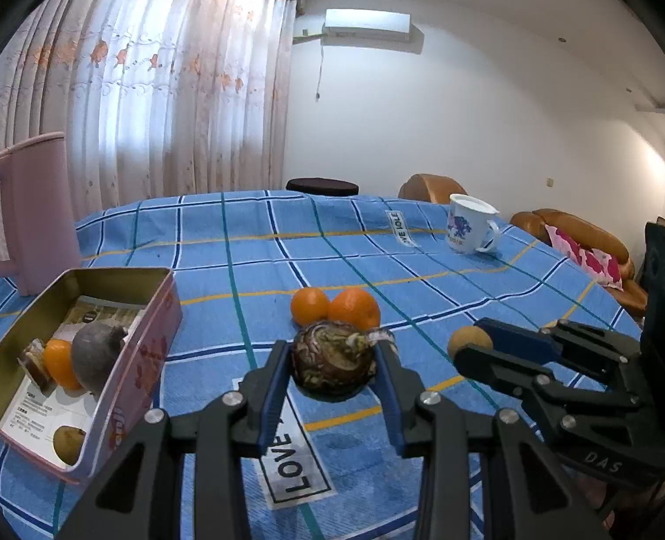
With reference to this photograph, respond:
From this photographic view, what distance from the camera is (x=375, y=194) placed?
8.301ft

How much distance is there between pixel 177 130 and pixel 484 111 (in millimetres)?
2628

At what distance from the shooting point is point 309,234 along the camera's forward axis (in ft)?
1.428

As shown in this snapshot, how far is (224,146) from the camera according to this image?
1.531 meters

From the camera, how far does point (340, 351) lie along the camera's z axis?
106 mm

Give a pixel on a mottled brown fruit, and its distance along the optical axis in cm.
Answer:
(333,364), 10.3 cm

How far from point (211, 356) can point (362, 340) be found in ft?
0.441

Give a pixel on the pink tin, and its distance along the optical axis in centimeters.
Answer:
[157, 331], 16.8 centimeters

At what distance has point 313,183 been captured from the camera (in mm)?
2148

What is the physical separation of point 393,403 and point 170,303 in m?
0.198

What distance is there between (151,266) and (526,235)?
683 mm

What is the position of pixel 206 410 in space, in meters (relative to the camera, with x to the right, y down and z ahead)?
(-0.038, 0.043, 0.067)

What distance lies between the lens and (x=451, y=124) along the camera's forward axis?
213.4cm

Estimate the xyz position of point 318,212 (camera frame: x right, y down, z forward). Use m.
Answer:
(-0.025, -0.100, 0.455)

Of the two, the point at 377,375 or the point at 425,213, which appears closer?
the point at 377,375

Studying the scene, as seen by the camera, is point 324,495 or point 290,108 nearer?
point 324,495

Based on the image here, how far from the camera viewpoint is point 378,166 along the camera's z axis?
7.962ft

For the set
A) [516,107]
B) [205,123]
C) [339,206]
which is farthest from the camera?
[516,107]

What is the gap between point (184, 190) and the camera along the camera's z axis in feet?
4.037
